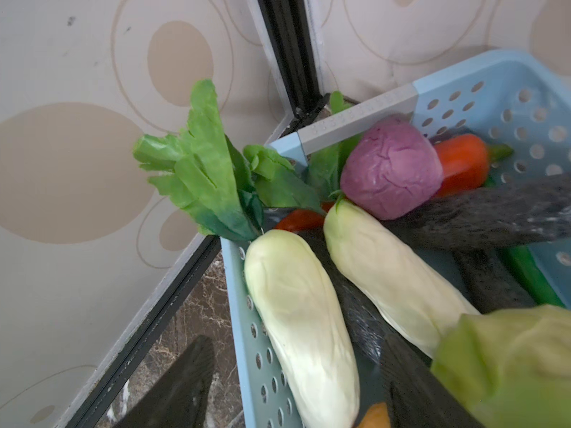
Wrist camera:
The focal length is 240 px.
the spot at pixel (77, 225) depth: 19.5cm
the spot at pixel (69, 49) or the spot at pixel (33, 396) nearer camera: the spot at pixel (69, 49)
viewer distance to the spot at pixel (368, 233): 14.5cm
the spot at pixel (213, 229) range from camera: 14.5cm
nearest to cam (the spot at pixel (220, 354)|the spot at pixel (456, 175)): the spot at pixel (456, 175)
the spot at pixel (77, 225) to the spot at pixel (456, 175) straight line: 28.9cm
